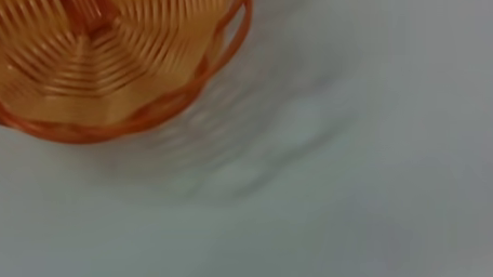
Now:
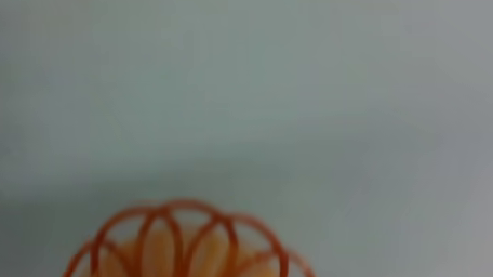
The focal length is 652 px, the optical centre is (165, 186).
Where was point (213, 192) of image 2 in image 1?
out of view
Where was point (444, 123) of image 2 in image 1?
out of view
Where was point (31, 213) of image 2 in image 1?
out of view
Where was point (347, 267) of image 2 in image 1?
out of view
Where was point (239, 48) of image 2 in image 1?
out of view
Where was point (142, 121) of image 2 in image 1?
out of view
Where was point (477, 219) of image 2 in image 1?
out of view
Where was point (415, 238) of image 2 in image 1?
out of view
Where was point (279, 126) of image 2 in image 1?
out of view
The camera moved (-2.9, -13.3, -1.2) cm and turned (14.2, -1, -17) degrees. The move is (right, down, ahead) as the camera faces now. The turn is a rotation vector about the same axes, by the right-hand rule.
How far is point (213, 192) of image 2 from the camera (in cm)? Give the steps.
In image 1: out of view, so can't triangulate
Estimated depth ≈ 34.2 cm
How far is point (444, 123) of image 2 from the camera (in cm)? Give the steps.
In image 1: out of view, so can't triangulate
Estimated depth ≈ 36.8 cm
